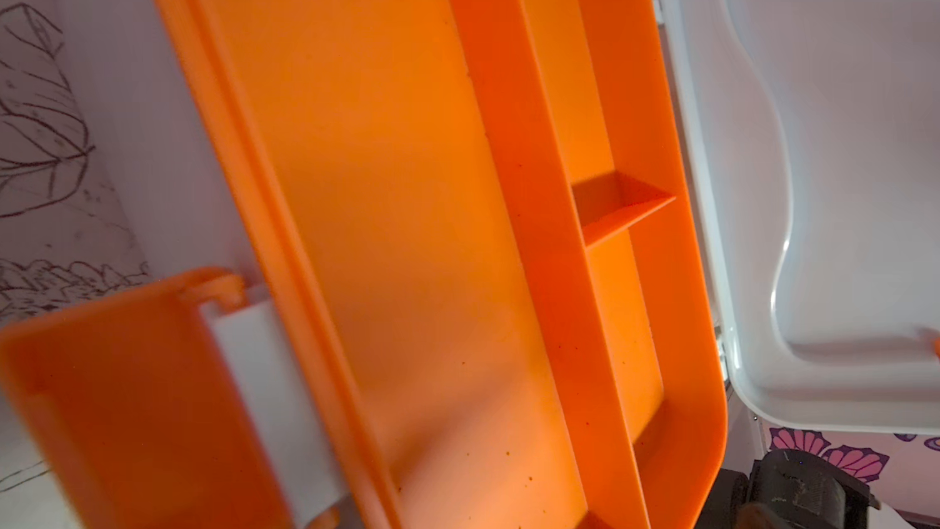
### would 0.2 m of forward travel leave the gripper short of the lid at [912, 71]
No

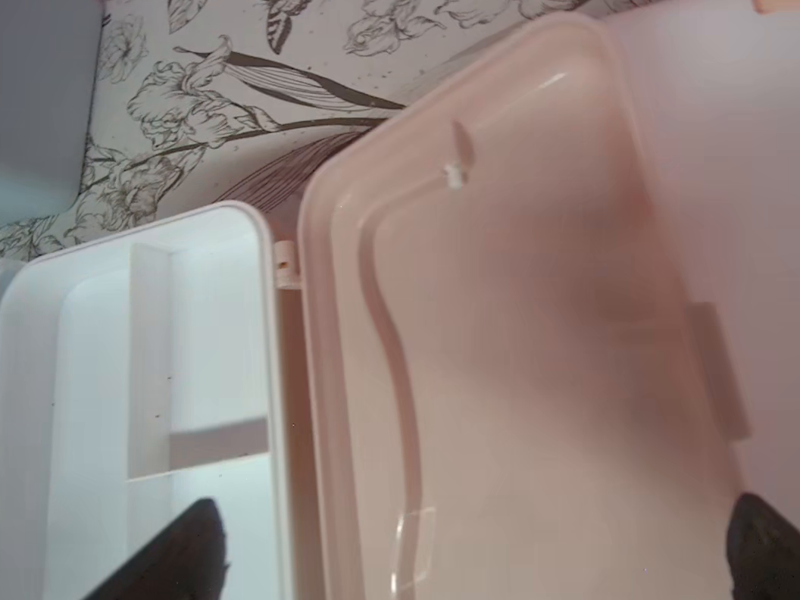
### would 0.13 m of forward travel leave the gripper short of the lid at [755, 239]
No

